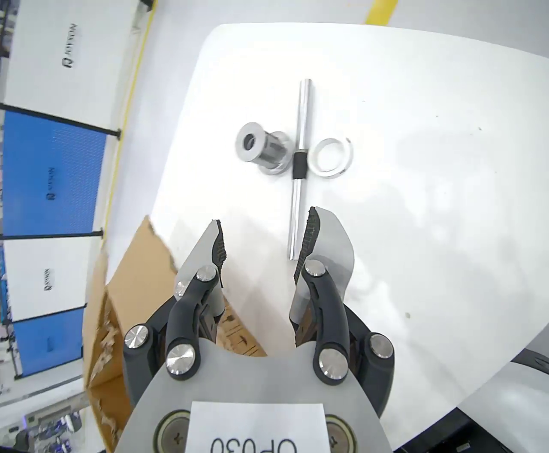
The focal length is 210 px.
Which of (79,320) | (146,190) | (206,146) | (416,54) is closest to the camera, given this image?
(416,54)

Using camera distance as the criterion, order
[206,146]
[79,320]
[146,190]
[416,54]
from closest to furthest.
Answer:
[416,54]
[206,146]
[146,190]
[79,320]

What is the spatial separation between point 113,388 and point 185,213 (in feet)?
1.27

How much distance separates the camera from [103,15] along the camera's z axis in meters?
1.76

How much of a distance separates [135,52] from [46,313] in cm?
357.2

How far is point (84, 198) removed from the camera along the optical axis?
2.51 m

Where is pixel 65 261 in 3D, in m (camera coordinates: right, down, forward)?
(-2.625, 0.560, 2.581)

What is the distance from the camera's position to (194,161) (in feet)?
1.36

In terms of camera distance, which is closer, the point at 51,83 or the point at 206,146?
the point at 206,146

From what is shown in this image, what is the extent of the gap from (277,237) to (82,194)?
3171 mm

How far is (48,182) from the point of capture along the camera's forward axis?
215.5 centimetres

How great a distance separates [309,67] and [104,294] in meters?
0.41

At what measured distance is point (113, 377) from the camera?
1.295 feet

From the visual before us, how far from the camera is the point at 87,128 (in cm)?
217.8

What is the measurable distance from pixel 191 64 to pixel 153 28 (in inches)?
39.80

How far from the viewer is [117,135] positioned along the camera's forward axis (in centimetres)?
241.9

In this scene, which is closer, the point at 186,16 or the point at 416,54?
the point at 416,54

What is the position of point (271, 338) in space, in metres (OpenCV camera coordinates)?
(0.010, 0.174, 0.292)

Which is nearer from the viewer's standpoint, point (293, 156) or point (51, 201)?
point (293, 156)

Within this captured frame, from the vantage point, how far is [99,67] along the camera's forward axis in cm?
197.2

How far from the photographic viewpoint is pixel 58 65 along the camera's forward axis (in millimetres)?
1742

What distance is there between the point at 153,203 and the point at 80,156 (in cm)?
123.6

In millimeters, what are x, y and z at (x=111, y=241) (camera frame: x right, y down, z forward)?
(-1988, 301, 2619)
